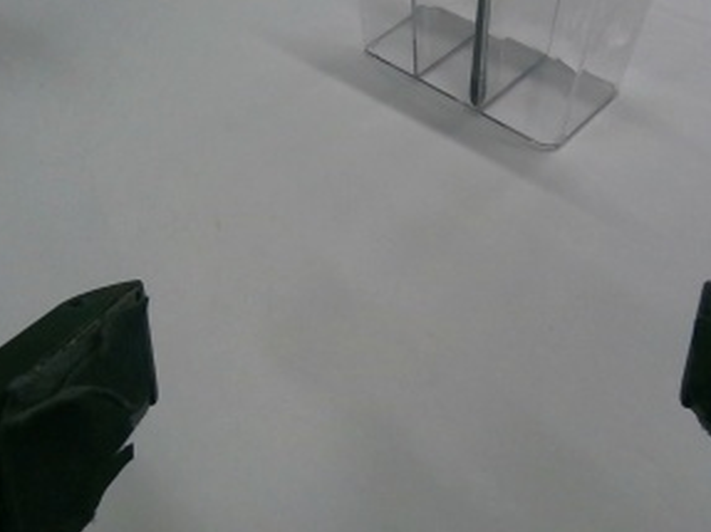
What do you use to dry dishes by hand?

A dish towel

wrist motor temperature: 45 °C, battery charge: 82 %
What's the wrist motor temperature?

The wrist motor temperature is 45 °C.

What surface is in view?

It's a plain, smooth, whitish-grey surface.

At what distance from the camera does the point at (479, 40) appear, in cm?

23.2

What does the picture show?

A clear plastic container with dividers stands on a pale surface, with two dark gripper fingers at the photo's edges.

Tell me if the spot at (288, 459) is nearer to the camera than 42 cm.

Yes

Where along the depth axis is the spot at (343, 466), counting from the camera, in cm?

17.9

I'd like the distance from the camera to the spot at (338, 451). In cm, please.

18.2

